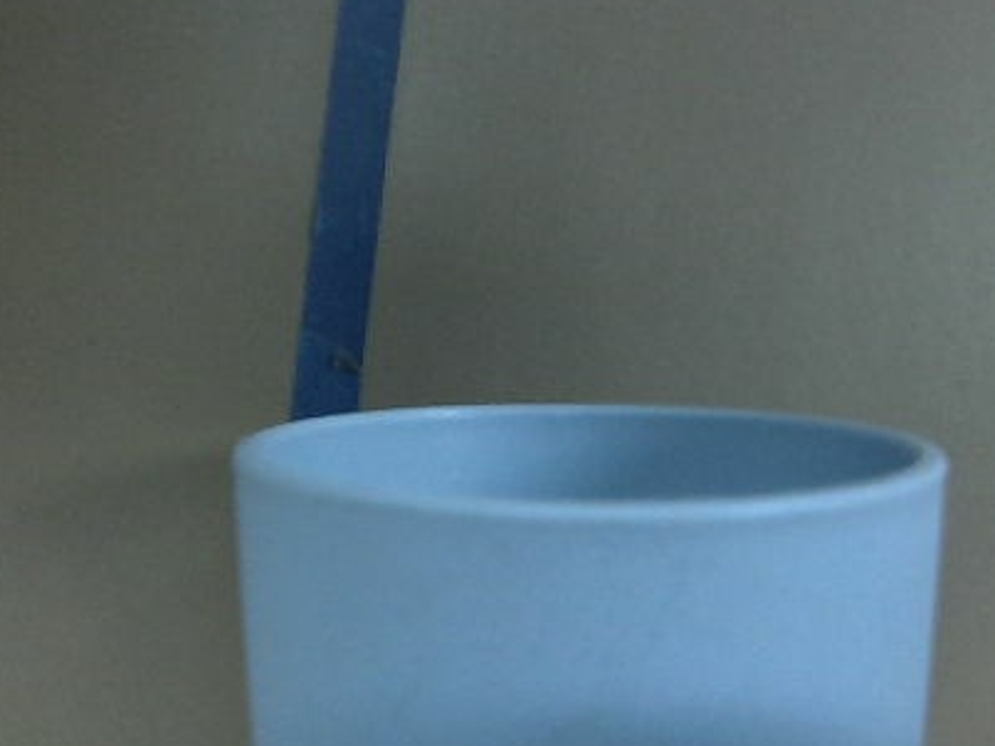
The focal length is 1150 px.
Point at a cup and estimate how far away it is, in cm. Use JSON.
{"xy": [588, 663], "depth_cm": 10.7}
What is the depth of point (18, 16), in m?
0.168
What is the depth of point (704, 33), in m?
0.179
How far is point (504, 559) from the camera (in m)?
0.106
